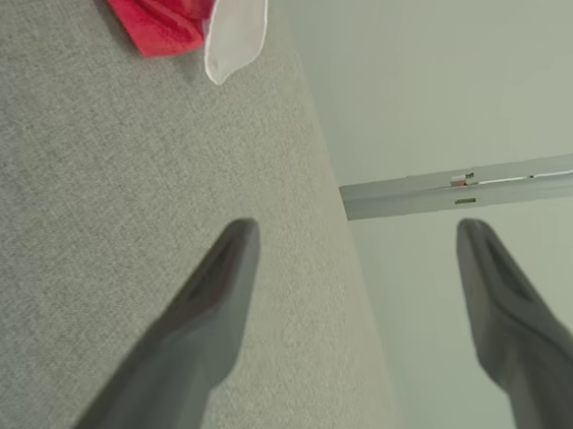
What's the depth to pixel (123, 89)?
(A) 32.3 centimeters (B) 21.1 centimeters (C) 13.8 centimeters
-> (B) 21.1 centimeters
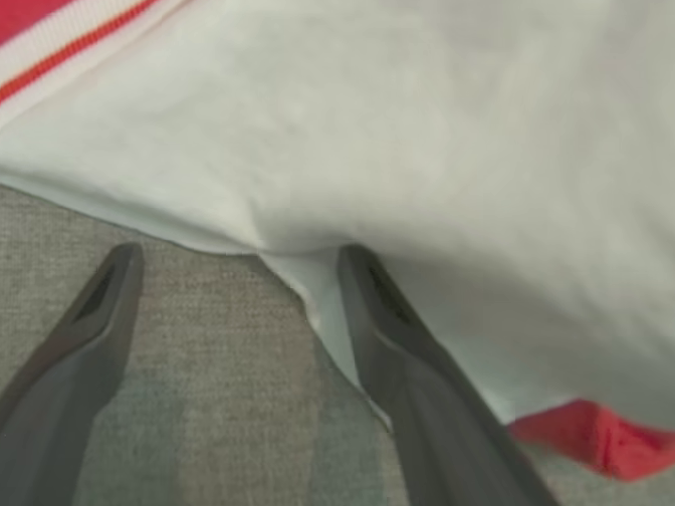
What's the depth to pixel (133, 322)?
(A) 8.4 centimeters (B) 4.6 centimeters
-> (A) 8.4 centimeters
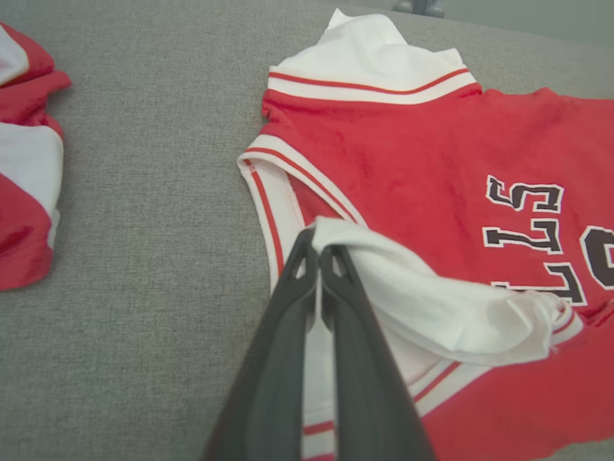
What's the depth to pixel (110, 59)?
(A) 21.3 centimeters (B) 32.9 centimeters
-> (A) 21.3 centimeters
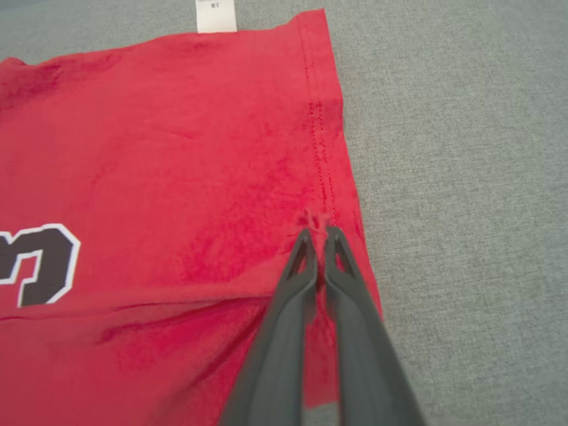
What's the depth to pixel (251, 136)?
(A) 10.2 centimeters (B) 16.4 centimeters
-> (B) 16.4 centimeters
